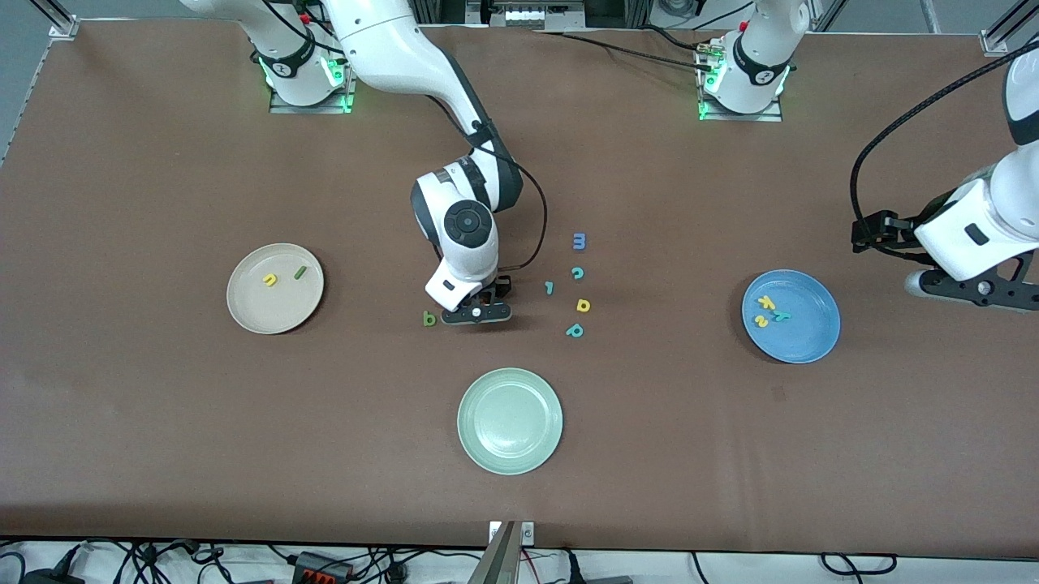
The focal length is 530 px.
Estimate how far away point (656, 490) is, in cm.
99.1
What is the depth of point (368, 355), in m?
1.07
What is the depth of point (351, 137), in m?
1.24
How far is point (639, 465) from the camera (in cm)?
100.4
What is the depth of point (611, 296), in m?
1.11
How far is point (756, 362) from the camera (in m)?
1.06
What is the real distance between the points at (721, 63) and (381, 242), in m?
0.89
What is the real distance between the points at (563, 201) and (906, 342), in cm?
76.3
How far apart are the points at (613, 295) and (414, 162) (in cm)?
54.5
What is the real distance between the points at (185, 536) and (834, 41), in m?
1.81
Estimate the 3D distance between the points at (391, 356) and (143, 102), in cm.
88.9
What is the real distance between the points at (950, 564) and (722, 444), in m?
0.44
